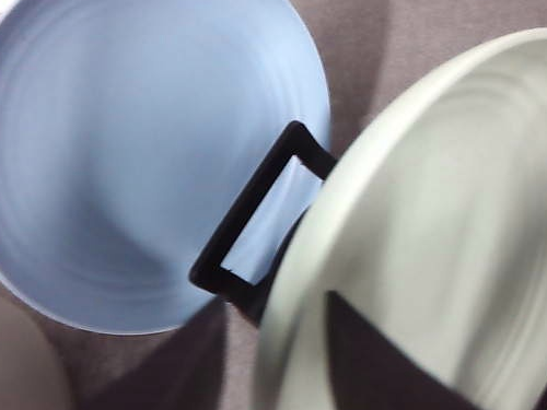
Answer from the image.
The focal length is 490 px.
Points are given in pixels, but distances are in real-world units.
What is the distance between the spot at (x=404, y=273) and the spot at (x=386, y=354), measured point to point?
roughly 77 millimetres

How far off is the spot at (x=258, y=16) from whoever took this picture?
roughly 262 millimetres

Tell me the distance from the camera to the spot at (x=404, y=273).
roughly 167 millimetres

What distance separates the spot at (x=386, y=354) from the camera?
roughly 93 millimetres

